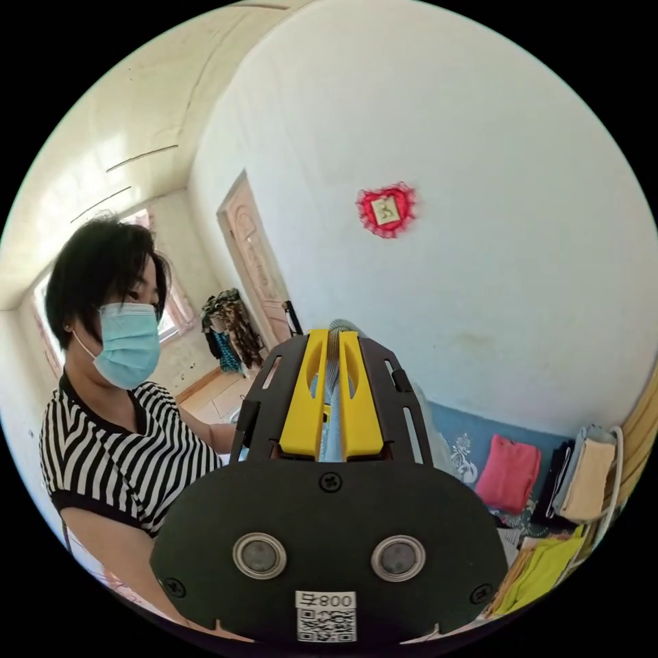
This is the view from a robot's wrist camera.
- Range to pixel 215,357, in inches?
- 124.0 in
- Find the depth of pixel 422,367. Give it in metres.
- 1.090 m
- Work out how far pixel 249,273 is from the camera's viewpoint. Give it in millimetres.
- 2321 mm
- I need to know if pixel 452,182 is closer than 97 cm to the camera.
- yes
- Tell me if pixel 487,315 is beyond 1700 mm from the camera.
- no
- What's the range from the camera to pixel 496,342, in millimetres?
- 693 mm
